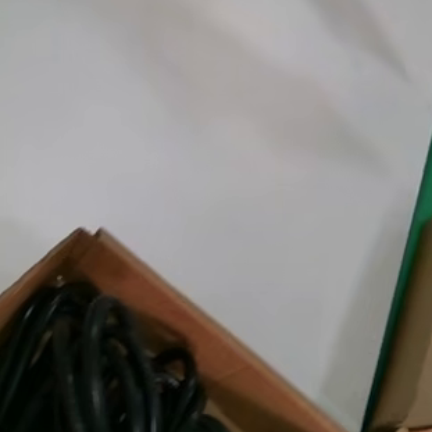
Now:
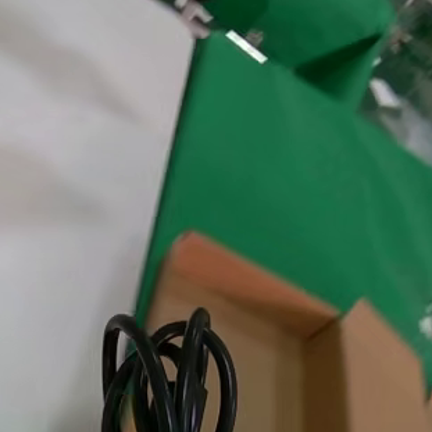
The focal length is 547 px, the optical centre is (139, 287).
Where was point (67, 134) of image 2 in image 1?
[345, 77]
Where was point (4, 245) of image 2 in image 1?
[290, 170]
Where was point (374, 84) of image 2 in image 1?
out of view
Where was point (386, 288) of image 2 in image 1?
out of view
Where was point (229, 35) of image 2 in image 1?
out of view
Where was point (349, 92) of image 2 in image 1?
out of view
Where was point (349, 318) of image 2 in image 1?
out of view
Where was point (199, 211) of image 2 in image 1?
out of view
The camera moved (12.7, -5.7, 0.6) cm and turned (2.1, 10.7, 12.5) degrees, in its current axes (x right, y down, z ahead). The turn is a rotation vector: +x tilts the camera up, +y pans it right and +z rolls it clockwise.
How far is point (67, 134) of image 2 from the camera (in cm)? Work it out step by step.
In image 1: (345, 77)
Lens distortion: small
Corrected for the turn = (345, 77) rotated by (-2.1, -10.7, -12.5) degrees = (189, 81)
Shift in x = 189 - 67 = 122 px
Pixels from centre = 189 - 139 = 50 px
Depth = (focal length * move right - pixels from centre * move ahead) / shift = (547 * 12.7 - 50 * 0.6) / 122 = (6946.9 - 30) / 122 = 6916.9 / 122 = 56.7 cm
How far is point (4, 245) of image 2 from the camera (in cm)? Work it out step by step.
In image 1: (290, 170)
Lens distortion: small
Corrected for the turn = (290, 170) rotated by (-2.1, -10.7, -12.5) degrees = (159, 176)
Shift in x = 159 - 4 = 155 px
Pixels from centre = 159 - 139 = 20 px
Depth = (focal length * move right - pixels from centre * move ahead) / shift = (547 * 12.7 - 20 * 0.6) / 155 = (6946.9 - 12) / 155 = 6934.9 / 155 = 44.7 cm
